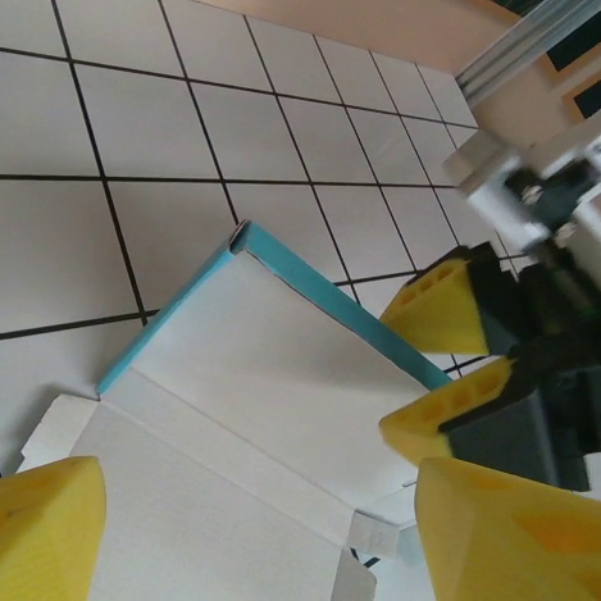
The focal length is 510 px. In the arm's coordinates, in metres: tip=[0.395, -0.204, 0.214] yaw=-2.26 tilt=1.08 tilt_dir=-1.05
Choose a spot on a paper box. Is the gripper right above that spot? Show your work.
Paper box: pixel (232, 428)
Going straight down, the gripper lands at: (23, 537)
Offset right in the image ≈ 0.111 m
Offset up in the image ≈ 0.068 m
Image right, in the arm's axes = (cos(yaw), sin(yaw)) = (cos(-2.26), sin(-2.26)) = (-0.636, -0.772)
Image up, in the arm's axes = (-sin(yaw), cos(yaw)) = (0.772, -0.636)
Move = offset right * image right + offset up * image up = 0.111 * (-0.636, -0.772) + 0.068 * (0.772, -0.636) = (-0.018, -0.129) m
New position = tip + move = (0.395, -0.204) + (-0.018, -0.129) = (0.377, -0.333) m
Length of the move = sqrt((-0.018)^2 + (-0.129)^2) = 0.130 m
Lined up (within 0.02 m)? 0.130 >= 0.02, so no
